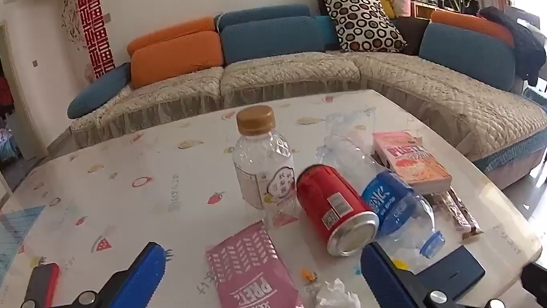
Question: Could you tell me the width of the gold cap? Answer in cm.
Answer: Somewhere near 3.8 centimeters.

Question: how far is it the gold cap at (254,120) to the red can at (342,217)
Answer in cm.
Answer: Roughly 12.9 centimeters.

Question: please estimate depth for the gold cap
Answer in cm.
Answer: Maybe 23.7 centimeters.

